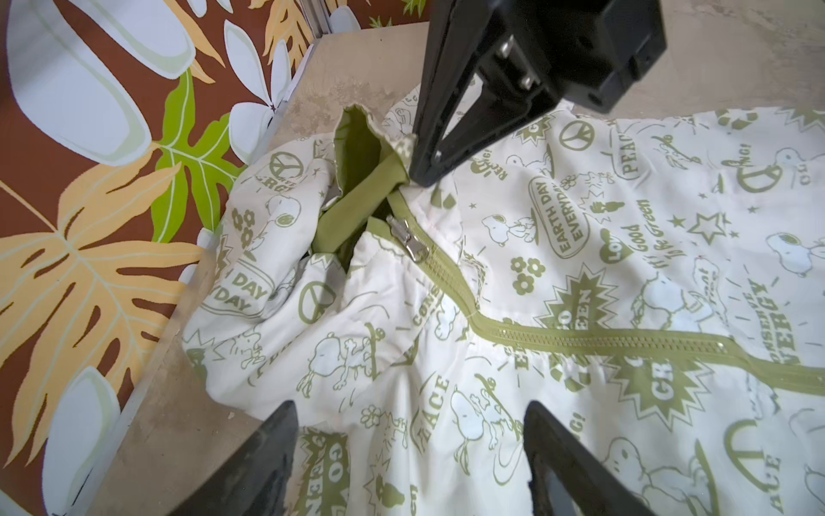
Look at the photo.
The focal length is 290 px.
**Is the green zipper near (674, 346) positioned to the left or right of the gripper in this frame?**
Right.

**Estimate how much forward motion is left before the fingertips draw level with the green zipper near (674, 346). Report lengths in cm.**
7.8 cm.

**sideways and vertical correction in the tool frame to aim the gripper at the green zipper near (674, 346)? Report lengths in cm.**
Right by 16.9 cm, then down by 4.5 cm.

